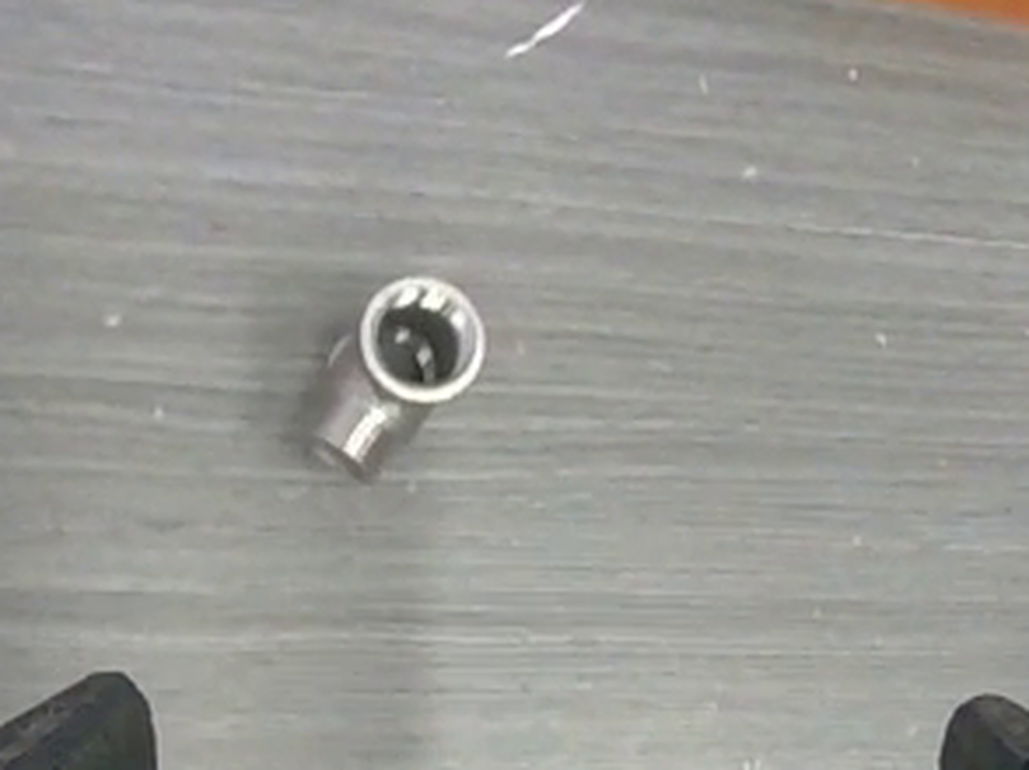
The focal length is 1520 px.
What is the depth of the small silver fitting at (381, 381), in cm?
33.4
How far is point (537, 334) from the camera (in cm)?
35.9
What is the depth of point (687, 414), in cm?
36.8
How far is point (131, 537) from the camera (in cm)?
32.6
